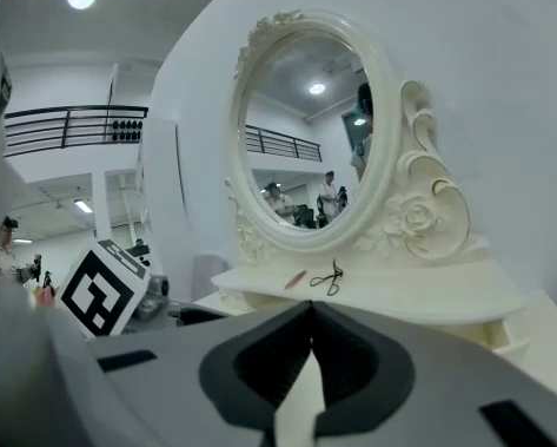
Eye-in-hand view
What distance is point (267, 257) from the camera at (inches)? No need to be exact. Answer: 22 in
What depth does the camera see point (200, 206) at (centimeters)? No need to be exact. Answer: 101 cm
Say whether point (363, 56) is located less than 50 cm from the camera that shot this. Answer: Yes
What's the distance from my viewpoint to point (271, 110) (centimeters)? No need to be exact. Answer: 50 cm
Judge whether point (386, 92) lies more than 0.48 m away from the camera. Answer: No
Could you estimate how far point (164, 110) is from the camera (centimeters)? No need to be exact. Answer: 157 cm
